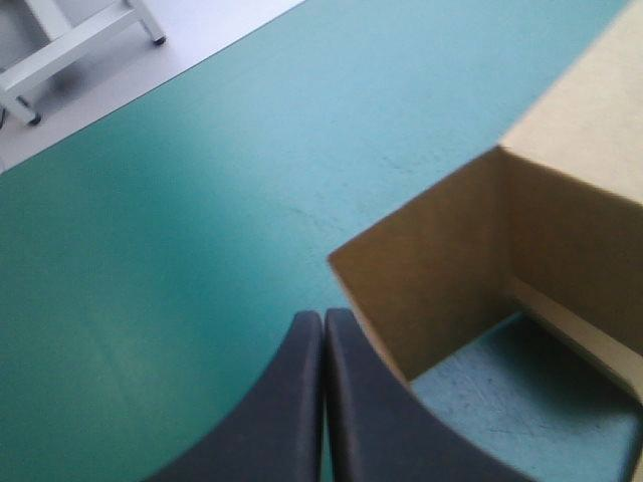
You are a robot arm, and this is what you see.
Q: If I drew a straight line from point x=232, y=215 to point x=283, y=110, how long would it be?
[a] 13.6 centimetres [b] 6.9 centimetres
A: a
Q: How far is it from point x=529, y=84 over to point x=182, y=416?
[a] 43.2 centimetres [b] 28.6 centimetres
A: a
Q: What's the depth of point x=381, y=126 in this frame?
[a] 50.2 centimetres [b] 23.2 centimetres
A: a
